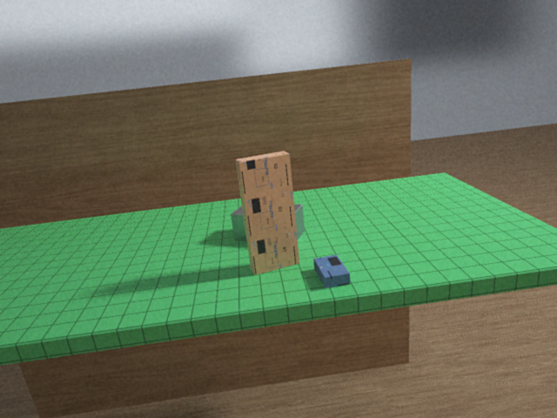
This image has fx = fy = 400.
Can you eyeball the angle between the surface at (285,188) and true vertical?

0 deg

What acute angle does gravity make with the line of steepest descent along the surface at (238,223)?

0 deg

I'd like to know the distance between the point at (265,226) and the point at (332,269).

12.0 cm

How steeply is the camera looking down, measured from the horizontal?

19 deg

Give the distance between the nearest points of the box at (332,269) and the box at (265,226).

3.1 cm

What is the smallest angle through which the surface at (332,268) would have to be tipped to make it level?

0 deg

